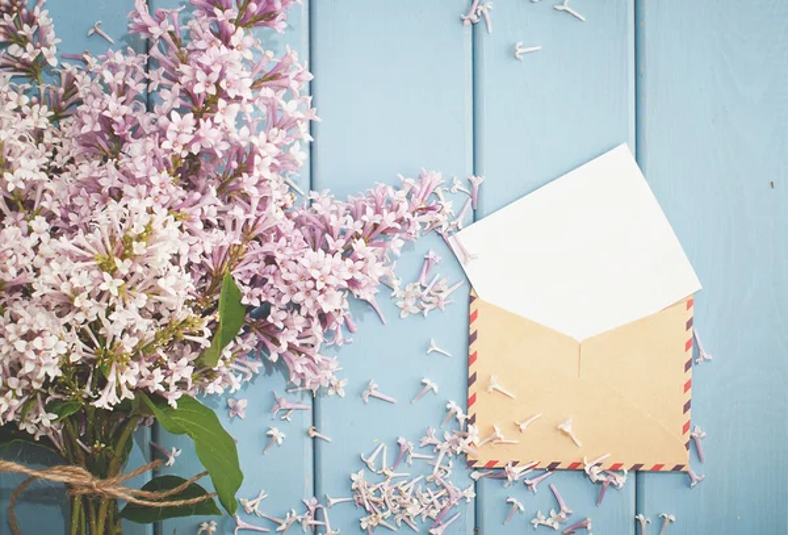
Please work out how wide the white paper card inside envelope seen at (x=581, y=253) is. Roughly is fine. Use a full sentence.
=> The breadth of the white paper card inside envelope seen at (x=581, y=253) is about 107 mm.
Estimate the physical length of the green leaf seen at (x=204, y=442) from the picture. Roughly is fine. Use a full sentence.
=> Along its longest axis, the green leaf seen at (x=204, y=442) measures 80 mm.
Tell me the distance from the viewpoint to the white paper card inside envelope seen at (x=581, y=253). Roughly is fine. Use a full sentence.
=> The range from the camera to the white paper card inside envelope seen at (x=581, y=253) is 735 mm.
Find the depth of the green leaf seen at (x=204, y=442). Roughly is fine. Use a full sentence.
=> The green leaf seen at (x=204, y=442) sits 602 mm from the camera.
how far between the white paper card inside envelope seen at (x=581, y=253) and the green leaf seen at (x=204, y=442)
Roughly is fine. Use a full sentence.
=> The distance separating the white paper card inside envelope seen at (x=581, y=253) and the green leaf seen at (x=204, y=442) is roughly 277 mm.
